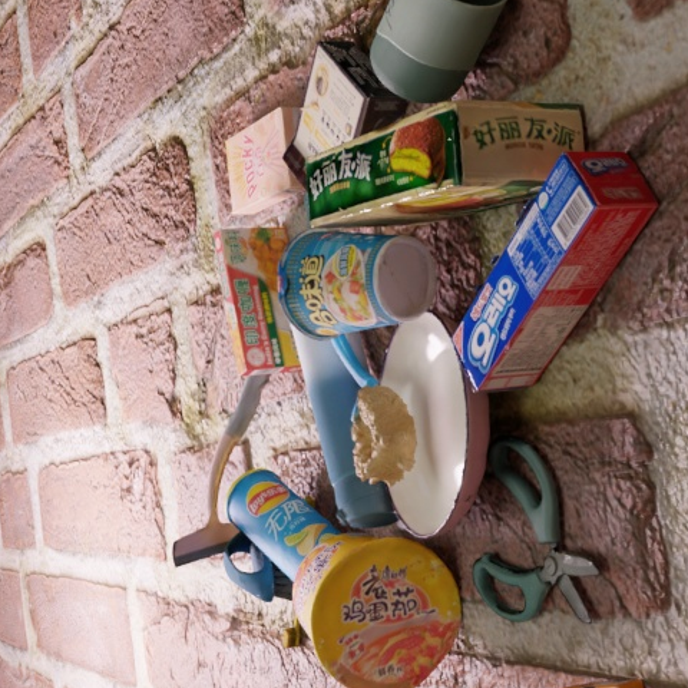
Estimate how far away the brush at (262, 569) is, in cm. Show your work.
Edge pixels: (230, 540), (288, 599)
Actual size parallel to the image plane ≈ 8.9 cm
Size in pixels = √((288 − 230)² + (599 − 540)²) = 83 px
Focal length ≈ 1320 px
Depth = focal length × actual size / size in pixels = 1320 × 8.9 / 83 = 141.5 cm
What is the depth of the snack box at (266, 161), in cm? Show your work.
Edge pixels: (265, 115), (265, 209)
Actual size parallel to the image plane ≈ 10.0 cm
Size in pixels = 209 − 115 = 94 px
Depth = focal length × actual size / size in pixels = 1320 × 10.0 / 94 = 140.4 cm
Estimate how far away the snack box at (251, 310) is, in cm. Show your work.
Edge pixels: (249, 227), (270, 372)
Actual size parallel to the image plane ≈ 15.4 cm
Size in pixels = √((270 − 249)² + (372 − 227)²) = 147 px
Depth = focal length × actual size / size in pixels = 1320 × 15.4 / 147 = 138.3 cm
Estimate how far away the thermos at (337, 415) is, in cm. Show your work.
Edge pixels: (317, 337), (370, 529)
Actual size parallel to the image plane ≈ 18.7 cm
Size in pixels = √((370 − 317)² + (529 − 337)²) = 199 px
Depth = focal length × actual size / size in pixels = 1320 × 18.7 / 199 = 124.0 cm
